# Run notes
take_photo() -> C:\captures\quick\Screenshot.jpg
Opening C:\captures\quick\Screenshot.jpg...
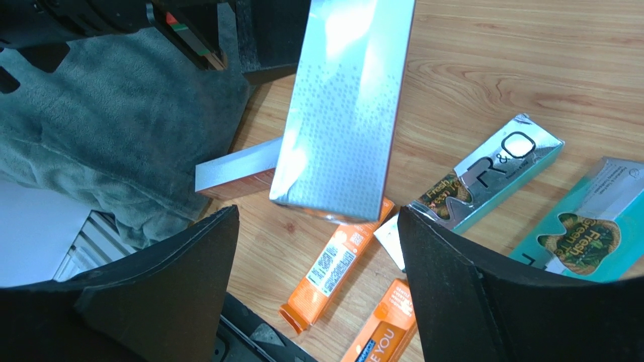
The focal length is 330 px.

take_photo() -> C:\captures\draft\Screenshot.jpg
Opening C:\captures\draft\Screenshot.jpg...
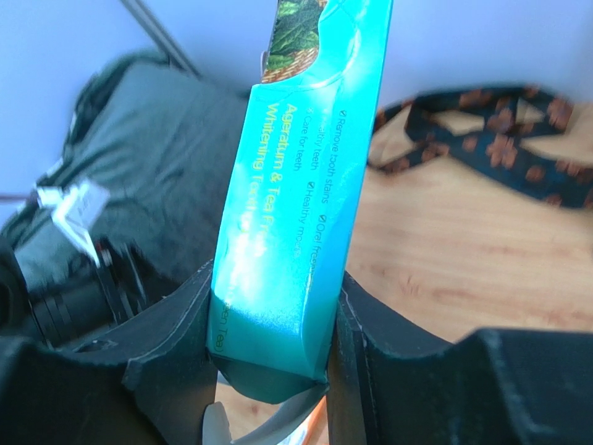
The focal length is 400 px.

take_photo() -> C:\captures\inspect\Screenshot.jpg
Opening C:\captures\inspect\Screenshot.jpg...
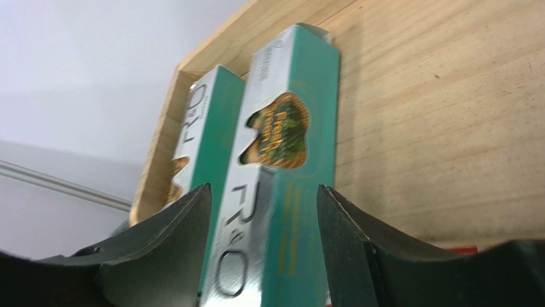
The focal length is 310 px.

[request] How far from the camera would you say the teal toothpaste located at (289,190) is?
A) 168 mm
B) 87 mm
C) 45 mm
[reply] A
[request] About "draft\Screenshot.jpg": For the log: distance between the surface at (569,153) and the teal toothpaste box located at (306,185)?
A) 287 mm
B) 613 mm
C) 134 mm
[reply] B
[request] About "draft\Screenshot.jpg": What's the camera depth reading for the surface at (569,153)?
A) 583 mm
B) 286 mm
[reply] A
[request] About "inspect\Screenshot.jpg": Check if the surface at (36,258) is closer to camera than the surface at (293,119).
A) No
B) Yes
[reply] A
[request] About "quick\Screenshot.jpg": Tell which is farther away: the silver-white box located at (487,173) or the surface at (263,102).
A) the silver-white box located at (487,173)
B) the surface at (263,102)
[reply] B
